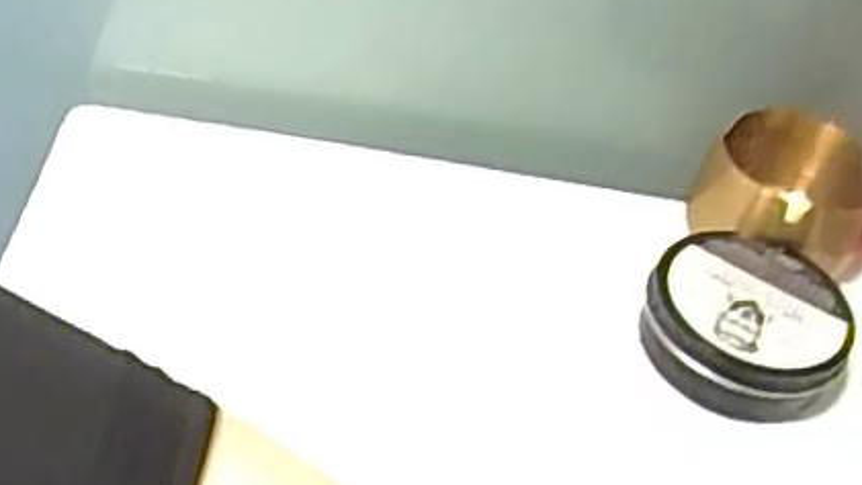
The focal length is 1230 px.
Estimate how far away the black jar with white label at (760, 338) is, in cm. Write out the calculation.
Edges: (638, 326), (855, 326)
Physical size: about 9.4 cm
Size in the image = 855 - 638 = 217 px
Depth = focal length * physical size / size in the image = 1230 * 9.4 / 217 = 53.3 cm
